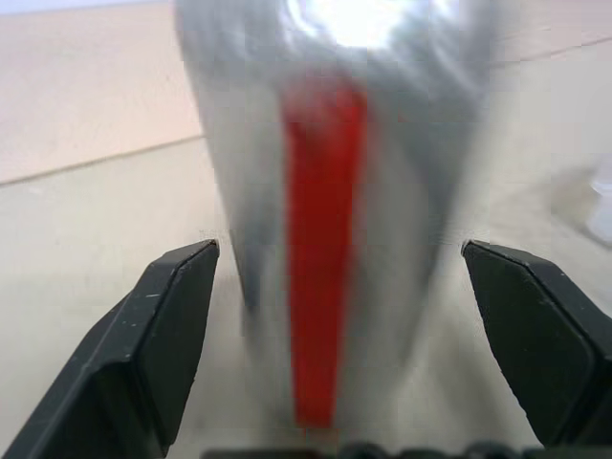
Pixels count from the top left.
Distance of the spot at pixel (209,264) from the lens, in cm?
9

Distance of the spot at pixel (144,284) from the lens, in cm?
7

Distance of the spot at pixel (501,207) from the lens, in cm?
17

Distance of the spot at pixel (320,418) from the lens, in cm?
9

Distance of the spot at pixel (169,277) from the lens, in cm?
7

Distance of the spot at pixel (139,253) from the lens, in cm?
15

